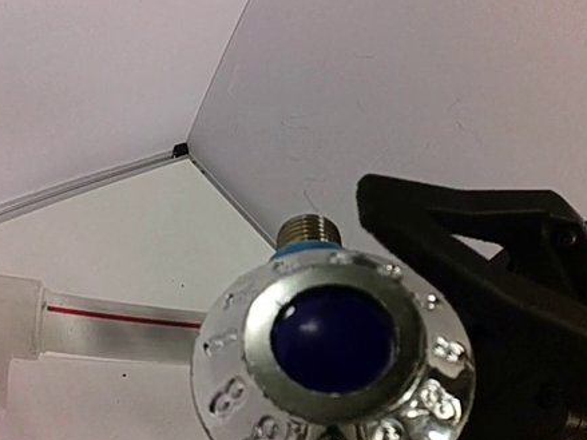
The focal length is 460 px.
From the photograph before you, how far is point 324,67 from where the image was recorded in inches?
27.49

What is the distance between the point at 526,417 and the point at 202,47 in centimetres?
77.9

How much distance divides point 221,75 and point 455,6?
0.45 m

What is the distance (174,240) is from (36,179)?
259 millimetres

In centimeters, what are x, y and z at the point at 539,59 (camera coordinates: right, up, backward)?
(31.5, 21.0, -50.4)

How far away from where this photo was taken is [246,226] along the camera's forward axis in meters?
0.85

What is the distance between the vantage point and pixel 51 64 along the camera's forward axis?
0.55 m

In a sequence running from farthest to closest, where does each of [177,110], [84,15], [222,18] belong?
[177,110] > [222,18] > [84,15]

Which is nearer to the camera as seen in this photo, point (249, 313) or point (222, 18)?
point (249, 313)

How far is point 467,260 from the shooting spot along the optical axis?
0.09m

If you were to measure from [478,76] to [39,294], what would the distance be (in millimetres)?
577

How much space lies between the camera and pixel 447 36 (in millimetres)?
569

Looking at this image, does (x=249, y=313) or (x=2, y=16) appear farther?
(x=2, y=16)

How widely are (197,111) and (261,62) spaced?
0.19 meters

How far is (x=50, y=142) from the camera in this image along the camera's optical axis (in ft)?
2.12

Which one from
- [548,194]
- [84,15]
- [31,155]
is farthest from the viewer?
[31,155]

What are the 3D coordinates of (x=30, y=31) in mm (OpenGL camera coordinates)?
(-342, 239, -486)

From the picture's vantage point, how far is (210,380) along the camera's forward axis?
0.204ft

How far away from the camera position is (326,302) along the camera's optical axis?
6.5cm

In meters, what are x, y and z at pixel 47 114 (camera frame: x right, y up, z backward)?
(-0.369, 0.156, -0.603)

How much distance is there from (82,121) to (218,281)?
0.34 metres

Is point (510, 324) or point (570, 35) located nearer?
point (510, 324)

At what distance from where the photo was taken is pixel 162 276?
2.259 feet
